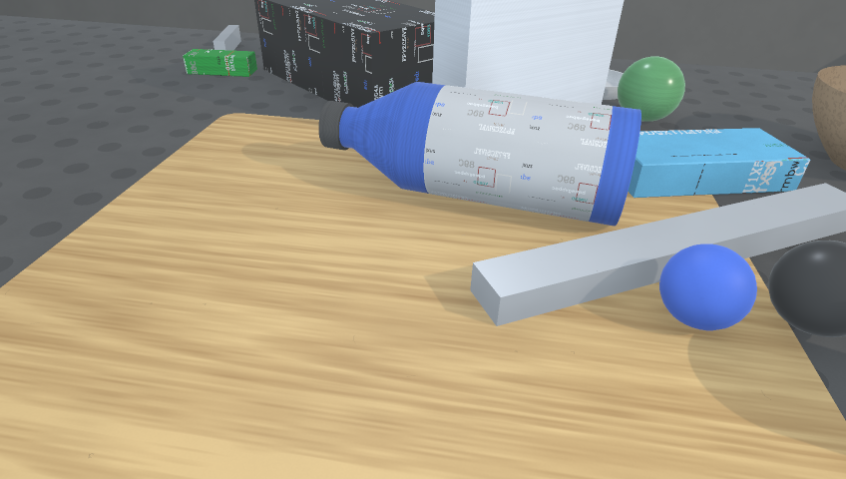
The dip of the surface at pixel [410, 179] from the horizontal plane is 66°.
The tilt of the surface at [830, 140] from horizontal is 56°.
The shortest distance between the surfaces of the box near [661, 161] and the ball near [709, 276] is 10 centimetres.
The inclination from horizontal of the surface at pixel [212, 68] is 90°.
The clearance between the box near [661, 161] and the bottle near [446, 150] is 1 centimetre.
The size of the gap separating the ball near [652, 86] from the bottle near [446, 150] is 13 centimetres.
